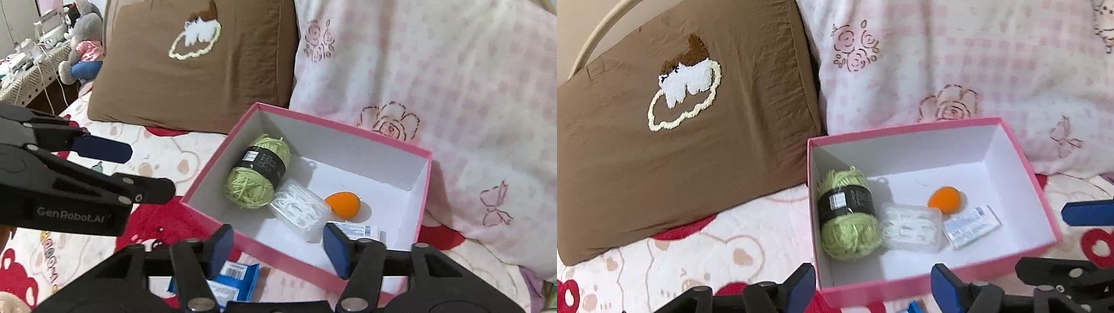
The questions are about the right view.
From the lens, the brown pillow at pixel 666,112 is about 36.3 cm away.
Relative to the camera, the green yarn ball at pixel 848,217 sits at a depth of 36.3 cm.
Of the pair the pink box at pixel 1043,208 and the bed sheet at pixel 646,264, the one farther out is the bed sheet.
